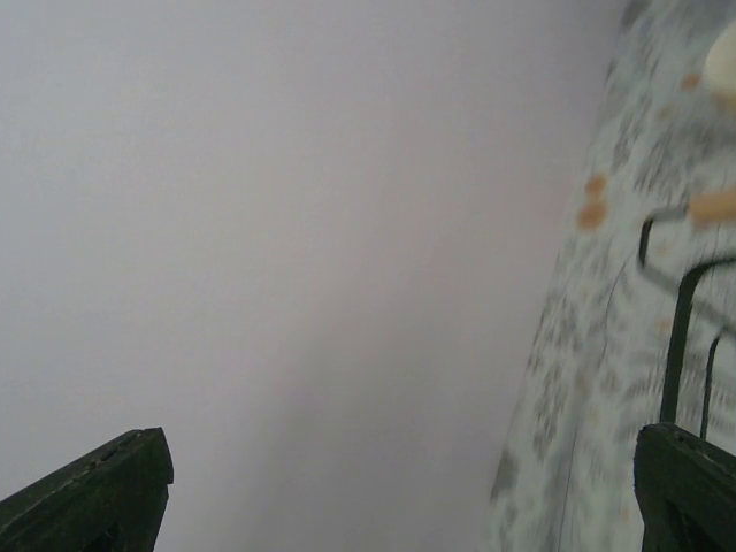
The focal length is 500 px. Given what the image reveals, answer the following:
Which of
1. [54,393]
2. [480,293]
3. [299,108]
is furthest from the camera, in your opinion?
[480,293]

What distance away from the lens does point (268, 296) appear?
0.399 metres

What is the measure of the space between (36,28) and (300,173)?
19.5 centimetres

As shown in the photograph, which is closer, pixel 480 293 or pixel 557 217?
pixel 480 293

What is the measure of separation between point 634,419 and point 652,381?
0.038m

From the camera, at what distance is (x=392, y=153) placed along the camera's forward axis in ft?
1.502

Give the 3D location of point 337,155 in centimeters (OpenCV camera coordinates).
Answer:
(-2.6, -10.3, 42.8)

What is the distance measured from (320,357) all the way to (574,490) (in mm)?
270

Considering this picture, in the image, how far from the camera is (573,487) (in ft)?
1.502

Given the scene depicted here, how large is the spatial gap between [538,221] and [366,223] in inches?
9.21

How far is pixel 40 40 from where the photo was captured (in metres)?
0.328

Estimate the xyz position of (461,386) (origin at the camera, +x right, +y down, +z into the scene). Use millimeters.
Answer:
(97, 114, 508)

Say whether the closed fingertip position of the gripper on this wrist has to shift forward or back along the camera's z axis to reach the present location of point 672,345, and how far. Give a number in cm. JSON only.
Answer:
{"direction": "forward", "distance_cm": 18.7}

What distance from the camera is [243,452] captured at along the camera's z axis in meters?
0.390

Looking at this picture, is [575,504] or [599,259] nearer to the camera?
[575,504]

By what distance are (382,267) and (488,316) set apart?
0.145m

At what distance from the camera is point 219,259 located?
381 millimetres

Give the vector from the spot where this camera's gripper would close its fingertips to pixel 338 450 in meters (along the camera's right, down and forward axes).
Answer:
(-0.031, 0.117, 0.339)

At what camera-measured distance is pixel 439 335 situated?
492 mm

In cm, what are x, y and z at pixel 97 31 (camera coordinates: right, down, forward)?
(-18.4, -16.7, 34.4)

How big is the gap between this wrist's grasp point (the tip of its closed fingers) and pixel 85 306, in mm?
314

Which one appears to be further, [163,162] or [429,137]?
[429,137]

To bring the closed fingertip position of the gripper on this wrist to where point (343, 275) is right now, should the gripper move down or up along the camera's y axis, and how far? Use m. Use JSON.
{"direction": "up", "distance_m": 0.035}

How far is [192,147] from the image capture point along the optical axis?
372 mm

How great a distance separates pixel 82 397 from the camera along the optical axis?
1.117 feet

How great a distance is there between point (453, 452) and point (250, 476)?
213 mm

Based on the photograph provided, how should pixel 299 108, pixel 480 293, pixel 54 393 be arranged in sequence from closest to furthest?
pixel 54 393 → pixel 299 108 → pixel 480 293
